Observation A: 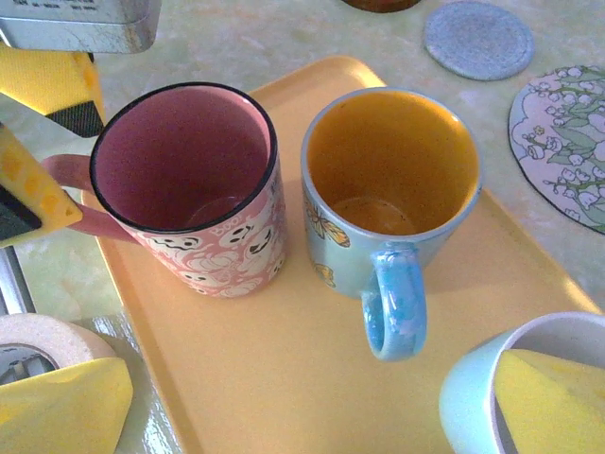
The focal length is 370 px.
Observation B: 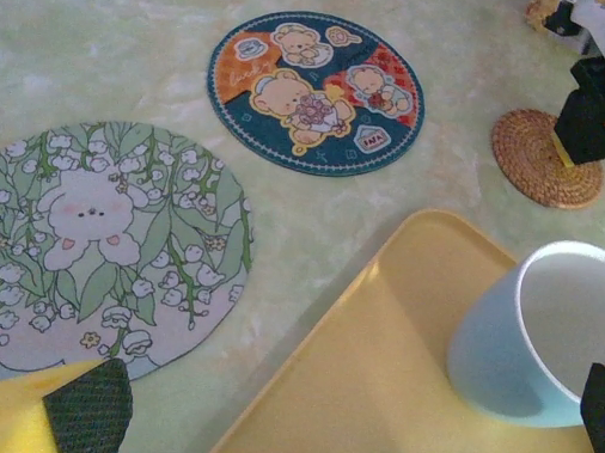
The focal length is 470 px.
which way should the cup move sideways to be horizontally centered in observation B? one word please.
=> left
